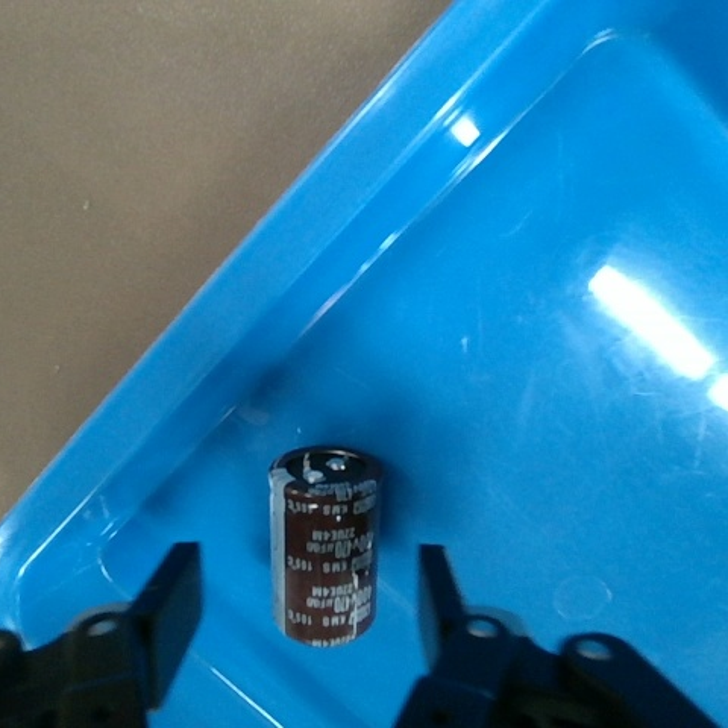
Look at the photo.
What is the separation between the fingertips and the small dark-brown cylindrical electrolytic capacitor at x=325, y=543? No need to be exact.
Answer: 0.03 m
